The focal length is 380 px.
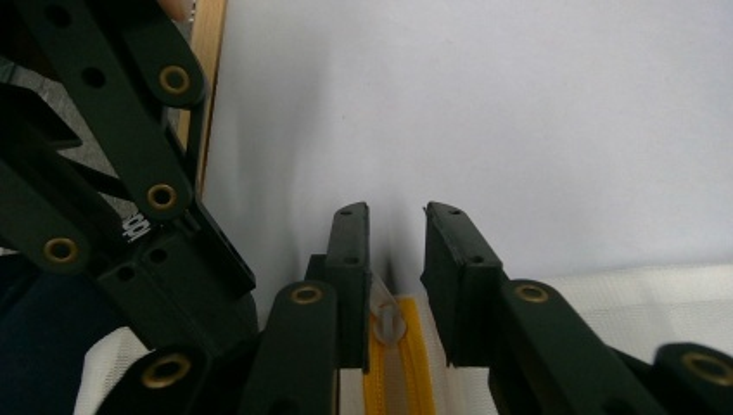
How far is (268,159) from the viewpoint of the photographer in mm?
126

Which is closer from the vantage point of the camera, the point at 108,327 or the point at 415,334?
the point at 415,334

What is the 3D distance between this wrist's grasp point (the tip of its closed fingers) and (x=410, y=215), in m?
0.01

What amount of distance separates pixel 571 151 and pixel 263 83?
0.11 metres

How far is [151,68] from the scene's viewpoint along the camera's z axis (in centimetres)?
6.7

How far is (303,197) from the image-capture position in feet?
0.40

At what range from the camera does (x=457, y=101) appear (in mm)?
135

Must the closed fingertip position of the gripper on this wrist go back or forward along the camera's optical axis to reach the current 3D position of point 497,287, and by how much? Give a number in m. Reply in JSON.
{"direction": "back", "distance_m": 0.049}

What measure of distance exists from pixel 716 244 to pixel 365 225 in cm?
11.6

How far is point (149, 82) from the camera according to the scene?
0.07 m

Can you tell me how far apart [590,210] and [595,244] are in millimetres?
12

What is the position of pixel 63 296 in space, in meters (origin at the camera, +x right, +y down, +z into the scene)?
(-0.131, 0.039, 0.161)

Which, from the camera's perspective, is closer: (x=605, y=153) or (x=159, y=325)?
(x=159, y=325)

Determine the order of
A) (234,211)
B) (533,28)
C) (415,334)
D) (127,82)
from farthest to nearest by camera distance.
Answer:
(533,28), (234,211), (415,334), (127,82)

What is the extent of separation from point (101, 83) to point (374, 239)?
7.8 cm

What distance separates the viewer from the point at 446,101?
5.32 inches

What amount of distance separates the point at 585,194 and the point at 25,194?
0.473ft

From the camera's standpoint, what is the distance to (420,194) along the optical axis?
12.2 cm

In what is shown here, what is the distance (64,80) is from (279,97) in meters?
0.08

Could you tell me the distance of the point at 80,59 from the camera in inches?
2.51

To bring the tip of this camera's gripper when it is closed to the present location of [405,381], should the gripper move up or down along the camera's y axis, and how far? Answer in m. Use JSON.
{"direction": "down", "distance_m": 0.038}

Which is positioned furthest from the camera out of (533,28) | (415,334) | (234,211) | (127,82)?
(533,28)

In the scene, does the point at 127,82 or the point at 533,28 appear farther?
the point at 533,28

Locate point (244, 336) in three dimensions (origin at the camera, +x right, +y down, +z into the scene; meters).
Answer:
(-0.026, 0.028, 0.082)

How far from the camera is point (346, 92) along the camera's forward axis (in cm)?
13.6

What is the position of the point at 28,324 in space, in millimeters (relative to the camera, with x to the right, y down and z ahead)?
(-140, 49, 155)

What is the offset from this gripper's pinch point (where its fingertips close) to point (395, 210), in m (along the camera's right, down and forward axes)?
(0.000, -0.006, 0.008)
